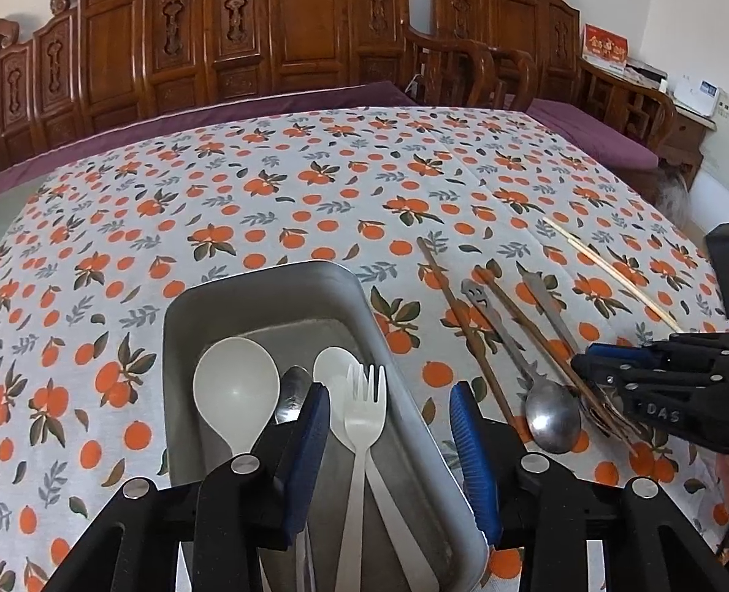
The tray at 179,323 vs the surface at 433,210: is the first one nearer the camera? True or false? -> True
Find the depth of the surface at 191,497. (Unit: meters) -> ~0.072 meters
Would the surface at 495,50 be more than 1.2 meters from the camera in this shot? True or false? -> False
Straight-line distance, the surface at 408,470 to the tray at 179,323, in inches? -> ~6.4 inches
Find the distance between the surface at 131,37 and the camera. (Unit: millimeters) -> ~867 millimeters
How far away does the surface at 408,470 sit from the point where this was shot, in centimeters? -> ~19.9 centimeters
